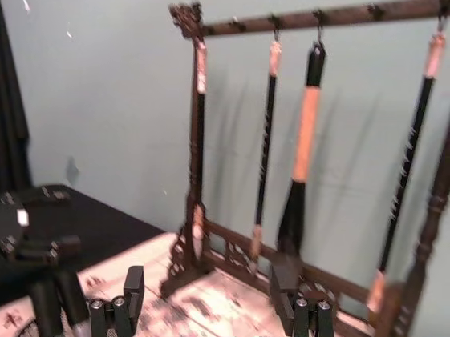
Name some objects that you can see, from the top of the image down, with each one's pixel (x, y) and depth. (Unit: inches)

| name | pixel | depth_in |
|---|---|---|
| black calligraphy brush | [275, 46] | 11.1 |
| black calligraphy brush | [436, 46] | 8.3 |
| black calligraphy brush | [290, 231] | 11.6 |

